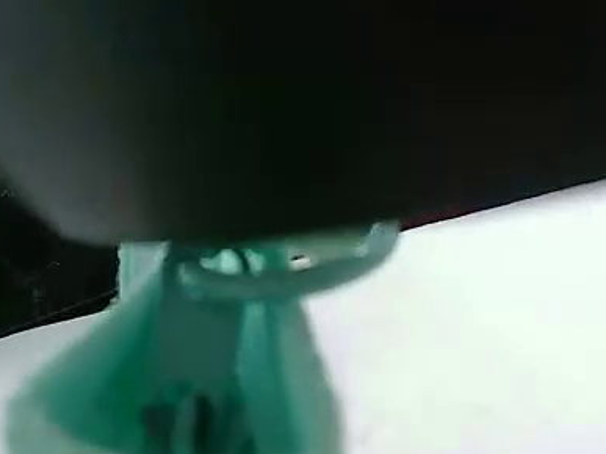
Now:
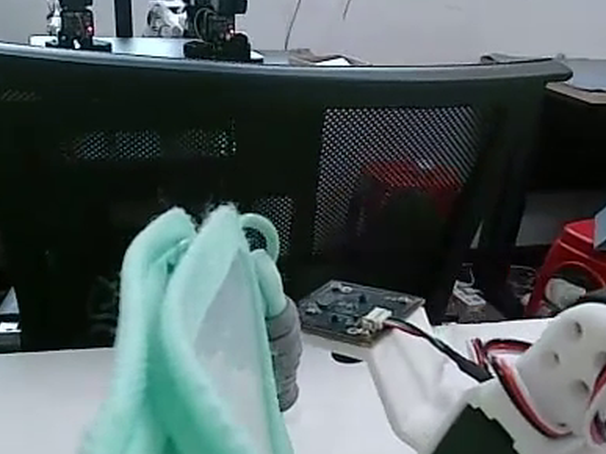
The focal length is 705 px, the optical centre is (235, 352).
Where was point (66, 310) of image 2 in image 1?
out of view
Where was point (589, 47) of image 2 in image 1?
out of view
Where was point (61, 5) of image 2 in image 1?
out of view
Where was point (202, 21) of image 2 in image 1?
out of view
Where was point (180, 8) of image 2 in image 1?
out of view
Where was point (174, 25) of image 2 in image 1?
out of view
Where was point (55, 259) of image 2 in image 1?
out of view
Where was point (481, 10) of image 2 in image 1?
out of view
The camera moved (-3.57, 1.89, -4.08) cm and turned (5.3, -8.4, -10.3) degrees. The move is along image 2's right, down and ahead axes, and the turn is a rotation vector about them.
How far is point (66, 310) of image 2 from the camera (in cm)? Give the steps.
Match in image 1: out of view, so can't triangulate
Depth: about 67.8 cm
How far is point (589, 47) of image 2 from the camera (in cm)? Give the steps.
Match in image 1: out of view, so can't triangulate
Depth: about 203.0 cm
